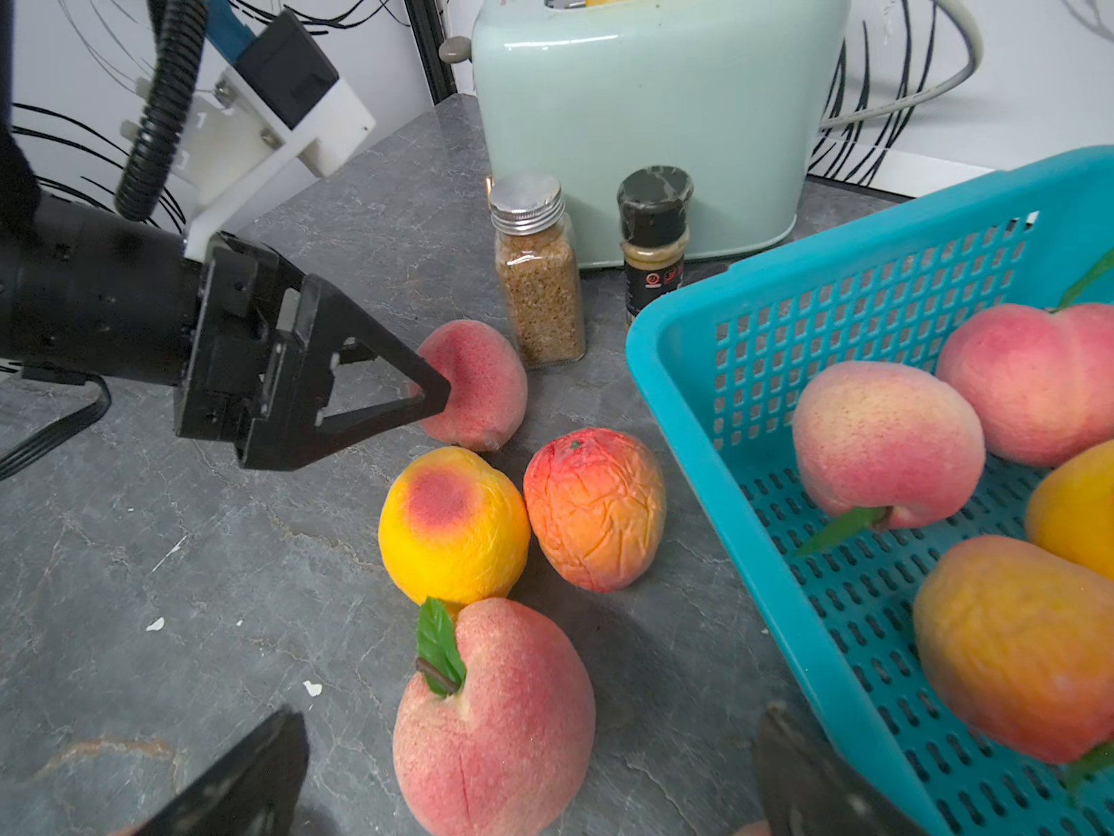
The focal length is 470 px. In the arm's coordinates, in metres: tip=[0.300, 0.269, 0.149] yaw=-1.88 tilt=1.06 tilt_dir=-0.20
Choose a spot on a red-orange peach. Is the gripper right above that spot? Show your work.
Red-orange peach: at (495, 747)
Spot straight below the gripper: (579, 711)
Error right in the picture ~ -0.027 m
Error up in the picture ~ -0.011 m
Picture right, in the arm's axes = (cos(yaw), sin(yaw)) = (cos(-1.88), sin(-1.88)) = (-0.304, -0.953)
Picture up, in the arm's axes = (-sin(yaw), cos(yaw)) = (0.953, -0.304)
Move = error right * picture right + error up * picture up = -0.027 * (-0.304, -0.953) + (-0.011) * (0.953, -0.304) = (-0.002, 0.029) m
New position = tip + move = (0.300, 0.269) + (-0.002, 0.029) = (0.298, 0.298) m
Distance to move = sqrt((-0.002)**2 + 0.029**2) = 0.029 m
Lined up (within 0.02 m)? 0.029 >= 0.02, so no
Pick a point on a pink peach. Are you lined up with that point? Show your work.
Pink peach: at (889, 442)
Spot straight below the gripper: (579, 711)
Error right in the picture ~ 0.132 m
Error up in the picture ~ 0.088 m
Picture right, in the arm's axes = (cos(yaw), sin(yaw)) = (cos(-1.88), sin(-1.88)) = (-0.304, -0.953)
Picture up, in the arm's axes = (-sin(yaw), cos(yaw)) = (0.953, -0.304)
Move = error right * picture right + error up * picture up = 0.132 * (-0.304, -0.953) + 0.088 * (0.953, -0.304) = (0.044, -0.153) m
New position = tip + move = (0.300, 0.269) + (0.044, -0.153) = (0.344, 0.116) m
Distance to move = sqrt(0.044**2 + (-0.153)**2) = 0.159 m
Lined up (within 0.02 m)? 0.159 >= 0.02, so no
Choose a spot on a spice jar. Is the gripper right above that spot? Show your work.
Spice jar: at (537, 256)
Spot straight below the gripper: (579, 711)
Error right in the picture ~ -0.013 m
Error up in the picture ~ 0.215 m
Picture right, in the arm's axes = (cos(yaw), sin(yaw)) = (cos(-1.88), sin(-1.88)) = (-0.304, -0.953)
Picture up, in the arm's axes = (-sin(yaw), cos(yaw)) = (0.953, -0.304)
Move = error right * picture right + error up * picture up = -0.013 * (-0.304, -0.953) + 0.215 * (0.953, -0.304) = (0.209, -0.053) m
New position = tip + move = (0.300, 0.269) + (0.209, -0.053) = (0.509, 0.216) m
Distance to move = sqrt(0.209**2 + (-0.053)**2) = 0.216 m
Lined up (within 0.02 m)? 0.216 >= 0.02, so no
